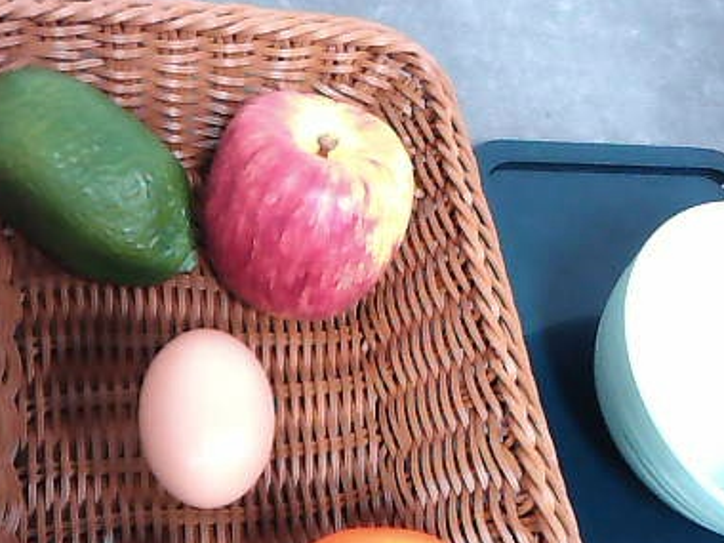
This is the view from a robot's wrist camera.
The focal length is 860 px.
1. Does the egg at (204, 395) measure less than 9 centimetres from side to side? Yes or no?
yes
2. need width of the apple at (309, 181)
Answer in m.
0.067 metres
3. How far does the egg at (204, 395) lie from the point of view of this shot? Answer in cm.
26.7 centimetres
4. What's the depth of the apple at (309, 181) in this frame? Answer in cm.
26.8 centimetres
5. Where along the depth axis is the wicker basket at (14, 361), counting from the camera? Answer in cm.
29.1 centimetres
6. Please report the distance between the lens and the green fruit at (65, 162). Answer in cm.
26.9 centimetres
